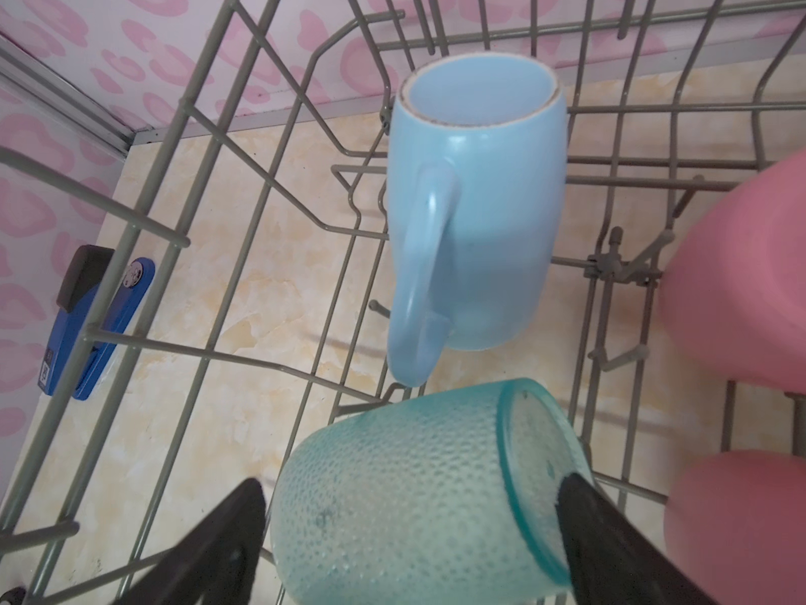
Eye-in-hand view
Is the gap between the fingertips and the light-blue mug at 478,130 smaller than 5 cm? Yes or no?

No

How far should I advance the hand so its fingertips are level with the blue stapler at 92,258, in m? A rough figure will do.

Something like 0.26 m.

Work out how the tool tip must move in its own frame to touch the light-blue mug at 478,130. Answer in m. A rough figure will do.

You'd move 0.02 m right, 0.09 m up and 0.06 m forward.

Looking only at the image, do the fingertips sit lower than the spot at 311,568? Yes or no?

No.

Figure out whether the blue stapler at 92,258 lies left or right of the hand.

Left, I think.

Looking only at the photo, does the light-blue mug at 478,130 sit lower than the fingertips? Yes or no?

No.

